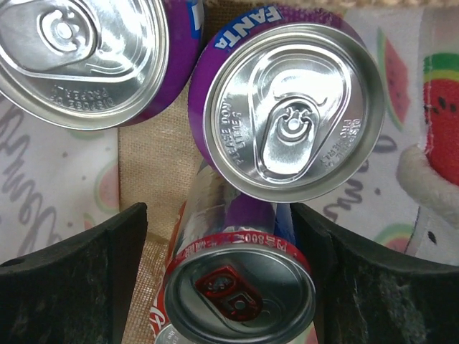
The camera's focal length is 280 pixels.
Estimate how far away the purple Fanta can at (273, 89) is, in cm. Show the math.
True size ≈ 6.1 cm
Edge pixels: (218, 33), (355, 171)
Size in pixels = √((355 − 218)² + (171 − 33)²) = 194 px
Depth = focal length × true size / size in pixels = 280 × 6.1 / 194 = 8.8 cm
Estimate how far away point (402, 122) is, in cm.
20.3
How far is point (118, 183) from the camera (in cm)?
22.7
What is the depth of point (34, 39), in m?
0.074
